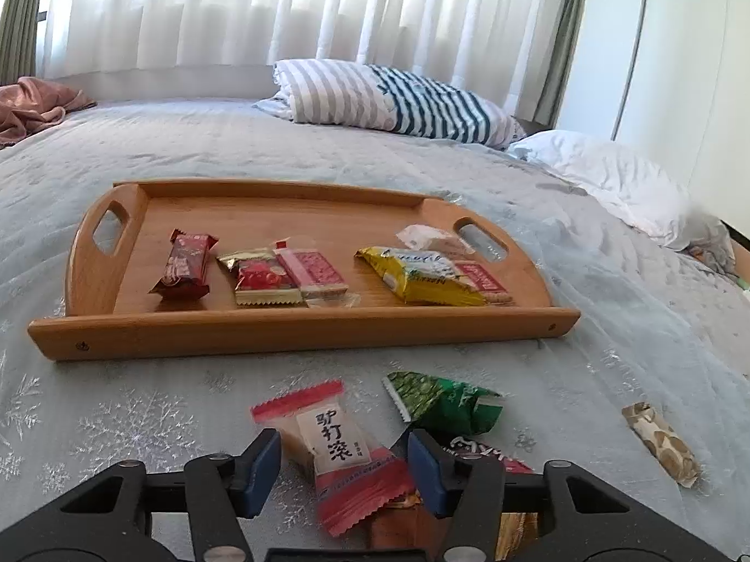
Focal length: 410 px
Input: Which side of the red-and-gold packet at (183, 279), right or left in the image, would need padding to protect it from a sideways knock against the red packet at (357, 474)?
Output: right
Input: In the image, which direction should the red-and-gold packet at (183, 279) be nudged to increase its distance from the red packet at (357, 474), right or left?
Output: left
